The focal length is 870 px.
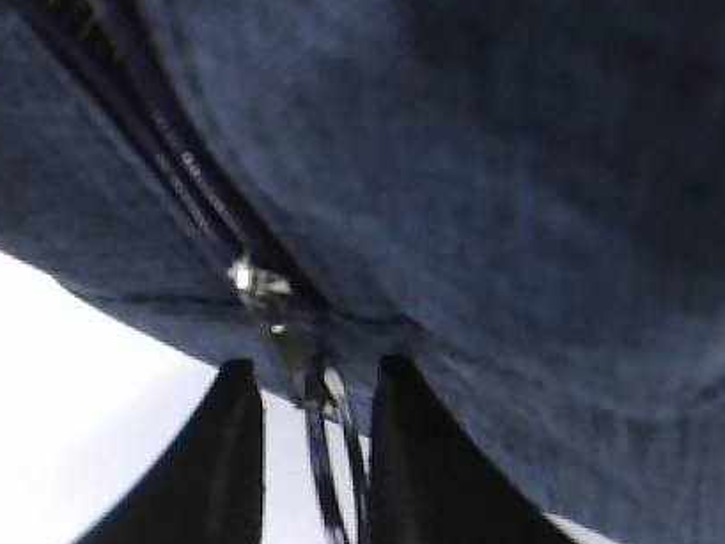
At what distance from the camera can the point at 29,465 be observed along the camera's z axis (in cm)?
22.0

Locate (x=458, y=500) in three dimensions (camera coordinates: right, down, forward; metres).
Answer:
(0.009, 0.022, 0.084)

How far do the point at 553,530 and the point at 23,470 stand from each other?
17.6cm

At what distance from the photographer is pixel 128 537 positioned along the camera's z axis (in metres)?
0.08

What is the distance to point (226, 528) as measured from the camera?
0.271 feet

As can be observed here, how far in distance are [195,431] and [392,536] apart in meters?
0.02

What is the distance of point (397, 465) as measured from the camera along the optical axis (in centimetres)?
9.2

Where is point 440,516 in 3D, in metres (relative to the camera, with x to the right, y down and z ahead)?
(0.007, 0.022, 0.081)

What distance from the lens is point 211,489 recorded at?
0.277 ft

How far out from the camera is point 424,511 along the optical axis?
82 mm

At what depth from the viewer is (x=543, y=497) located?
0.14m

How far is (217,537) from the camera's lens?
77 mm

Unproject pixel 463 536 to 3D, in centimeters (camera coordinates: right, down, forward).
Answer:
(0.9, 2.3, 7.8)

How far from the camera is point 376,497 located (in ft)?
0.35

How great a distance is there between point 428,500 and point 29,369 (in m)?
0.18
